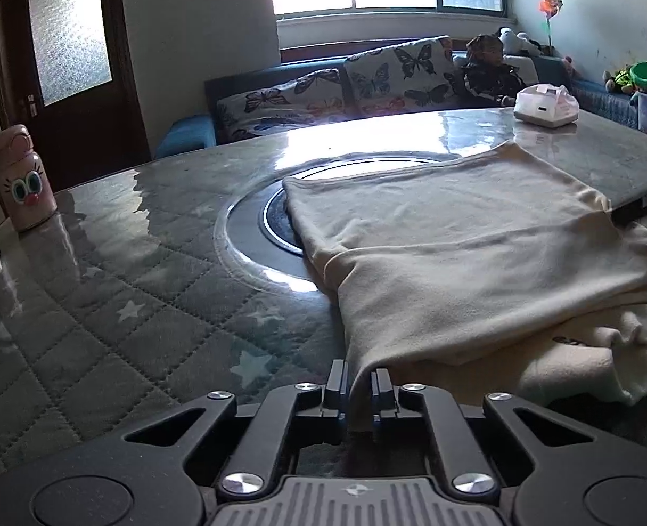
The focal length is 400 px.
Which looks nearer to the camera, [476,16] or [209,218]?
[209,218]

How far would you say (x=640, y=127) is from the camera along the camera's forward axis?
1631 millimetres

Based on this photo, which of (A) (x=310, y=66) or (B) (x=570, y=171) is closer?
(B) (x=570, y=171)

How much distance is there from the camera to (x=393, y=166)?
0.456m

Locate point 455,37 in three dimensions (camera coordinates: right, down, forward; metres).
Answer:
(0.987, -1.785, 2.634)

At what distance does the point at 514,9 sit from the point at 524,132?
10.092ft

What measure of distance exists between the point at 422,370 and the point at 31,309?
1.091ft

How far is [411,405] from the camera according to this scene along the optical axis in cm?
10.5

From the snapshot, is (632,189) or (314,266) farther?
(632,189)

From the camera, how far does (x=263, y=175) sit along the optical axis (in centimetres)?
47.6

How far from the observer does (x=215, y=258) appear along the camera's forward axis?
31.5 centimetres

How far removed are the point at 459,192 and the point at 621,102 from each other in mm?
2325

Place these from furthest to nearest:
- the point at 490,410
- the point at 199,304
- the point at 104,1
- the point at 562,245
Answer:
the point at 104,1, the point at 199,304, the point at 562,245, the point at 490,410

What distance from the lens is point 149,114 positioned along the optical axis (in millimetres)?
1854

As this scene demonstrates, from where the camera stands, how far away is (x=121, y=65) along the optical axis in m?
1.735

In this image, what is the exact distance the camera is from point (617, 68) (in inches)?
73.08

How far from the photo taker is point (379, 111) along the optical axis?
6.270ft

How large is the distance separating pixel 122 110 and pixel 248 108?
0.806 m

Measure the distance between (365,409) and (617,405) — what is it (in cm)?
12.6

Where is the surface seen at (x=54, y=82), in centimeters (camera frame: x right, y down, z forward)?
(-167.4, -110.0, 183.9)

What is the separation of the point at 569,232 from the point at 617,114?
2412mm

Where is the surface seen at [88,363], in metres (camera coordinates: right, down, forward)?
(-0.156, 0.064, 0.223)

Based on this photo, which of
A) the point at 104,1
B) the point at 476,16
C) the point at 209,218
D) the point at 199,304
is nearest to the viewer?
the point at 199,304
